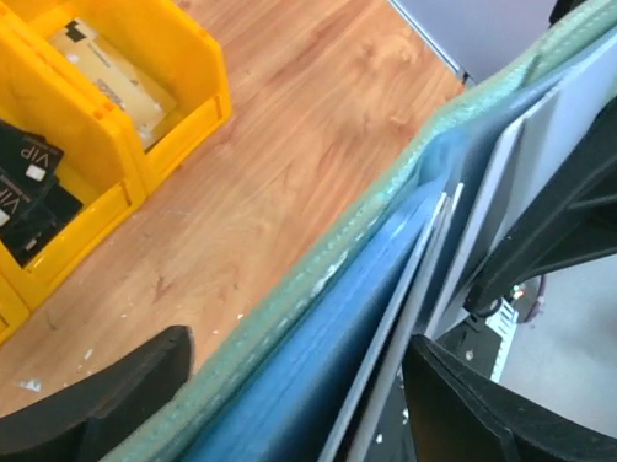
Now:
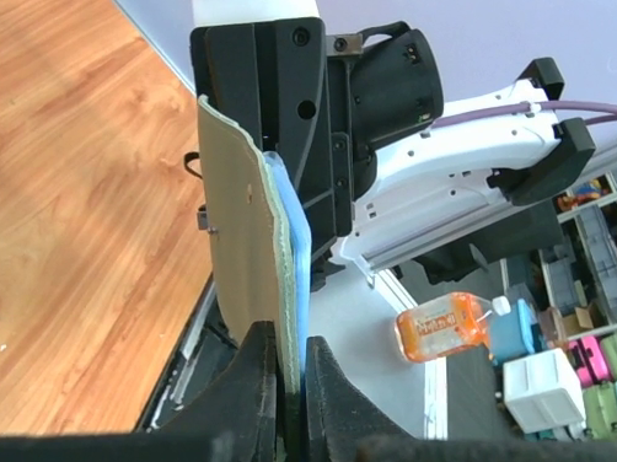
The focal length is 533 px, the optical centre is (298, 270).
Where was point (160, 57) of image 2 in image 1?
[391, 4]
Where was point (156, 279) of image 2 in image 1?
hidden
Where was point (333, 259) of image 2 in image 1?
hidden
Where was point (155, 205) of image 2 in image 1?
[384, 169]
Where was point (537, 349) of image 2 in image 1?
out of view
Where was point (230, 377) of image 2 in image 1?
on the gripper
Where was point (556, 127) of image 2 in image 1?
out of view
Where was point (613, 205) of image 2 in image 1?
out of view
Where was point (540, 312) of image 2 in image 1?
out of view
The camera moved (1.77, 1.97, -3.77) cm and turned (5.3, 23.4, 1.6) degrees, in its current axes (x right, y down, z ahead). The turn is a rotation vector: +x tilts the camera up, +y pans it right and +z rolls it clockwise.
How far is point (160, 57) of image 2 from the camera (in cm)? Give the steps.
Same point in image 1: (391, 4)
Lens distortion: small
With the camera's turn undone = (391, 4) rotated by (-5.3, -23.4, -1.6) degrees = (164, 61)
Shift in x = 164 - 160 = 4 px, too small to triangulate
Depth by eye ≈ 74.9 cm
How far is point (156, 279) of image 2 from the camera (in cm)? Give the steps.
Same point in image 1: hidden, so can't triangulate
Depth by eye ≈ 58.7 cm
